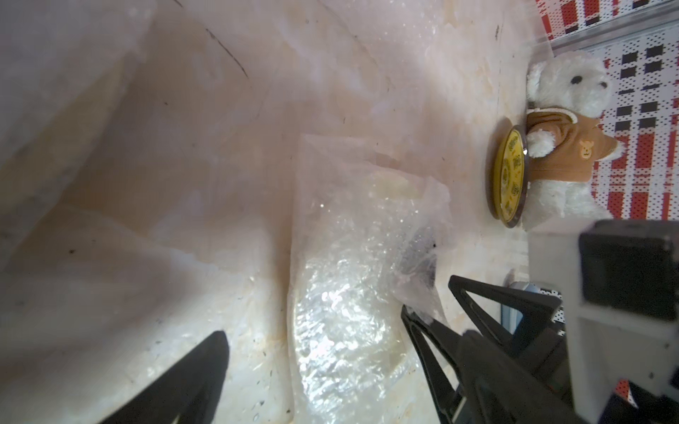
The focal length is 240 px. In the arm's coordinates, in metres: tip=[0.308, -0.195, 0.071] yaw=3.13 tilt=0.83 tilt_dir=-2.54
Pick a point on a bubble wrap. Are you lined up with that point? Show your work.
Bubble wrap: at (336, 340)
Going straight down, the gripper lands at: (275, 300)
Offset right in the picture ≈ 0.042 m
Offset up in the picture ≈ -0.037 m
Picture right, in the arm's axes = (cos(yaw), sin(yaw)) = (cos(3.13), sin(3.13)) = (-1.000, 0.012)
Picture up, in the arm's axes = (-sin(yaw), cos(yaw)) = (-0.012, -1.000)
Move = offset right * picture right + offset up * picture up = 0.042 * (-1.000, 0.012) + (-0.037) * (-0.012, -1.000) = (-0.042, 0.038) m
Goal = tip + move = (0.308, -0.195) + (-0.042, 0.038) = (0.266, -0.157) m
Distance to move = sqrt((-0.042)^2 + 0.038^2) = 0.057 m
Lined up (within 0.02 m)? 0.057 >= 0.02, so no
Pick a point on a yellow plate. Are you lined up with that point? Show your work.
Yellow plate: at (510, 181)
Going straight down, the gripper lands at: (275, 300)
Offset right in the picture ≈ 0.420 m
Offset up in the picture ≈ 0.085 m
Picture right, in the arm's axes = (cos(yaw), sin(yaw)) = (cos(3.13), sin(3.13)) = (-1.000, 0.012)
Picture up, in the arm's axes = (-sin(yaw), cos(yaw)) = (-0.012, -1.000)
Move = offset right * picture right + offset up * picture up = 0.420 * (-1.000, 0.012) + 0.085 * (-0.012, -1.000) = (-0.421, -0.080) m
Goal = tip + move = (0.308, -0.195) + (-0.421, -0.080) = (-0.113, -0.275) m
Distance to move = sqrt((-0.421)^2 + (-0.080)^2) = 0.429 m
Lined up (within 0.02 m)? 0.429 >= 0.02, so no
